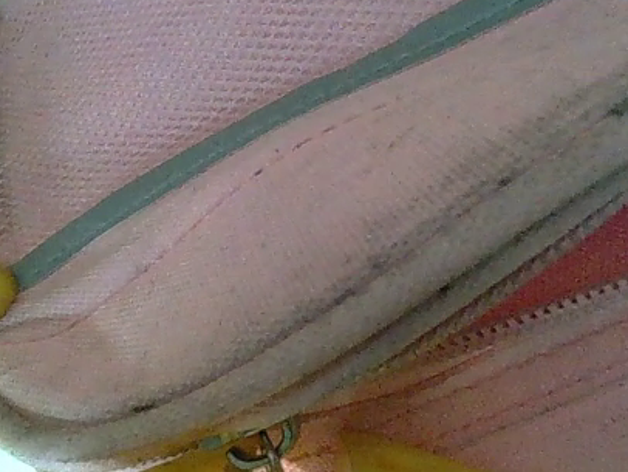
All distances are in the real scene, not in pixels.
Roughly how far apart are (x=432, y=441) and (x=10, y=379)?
0.211 feet

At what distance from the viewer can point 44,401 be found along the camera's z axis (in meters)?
0.084

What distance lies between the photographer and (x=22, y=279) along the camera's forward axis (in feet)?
0.355

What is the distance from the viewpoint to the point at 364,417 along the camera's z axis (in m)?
0.096

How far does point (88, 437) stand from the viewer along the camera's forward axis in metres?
0.080

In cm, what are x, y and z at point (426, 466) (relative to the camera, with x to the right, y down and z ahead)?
(1.4, 2.9, 7.7)

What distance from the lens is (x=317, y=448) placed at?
0.097 meters

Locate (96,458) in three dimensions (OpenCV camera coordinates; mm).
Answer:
(-28, 29, 78)

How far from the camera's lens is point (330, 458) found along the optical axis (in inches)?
3.77

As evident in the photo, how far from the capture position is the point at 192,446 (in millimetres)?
81

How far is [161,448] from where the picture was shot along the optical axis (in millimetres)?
80

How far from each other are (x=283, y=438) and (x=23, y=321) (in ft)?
0.151

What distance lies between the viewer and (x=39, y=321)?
9.4cm

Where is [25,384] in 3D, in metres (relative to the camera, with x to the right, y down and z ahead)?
(-0.042, 0.022, 0.086)
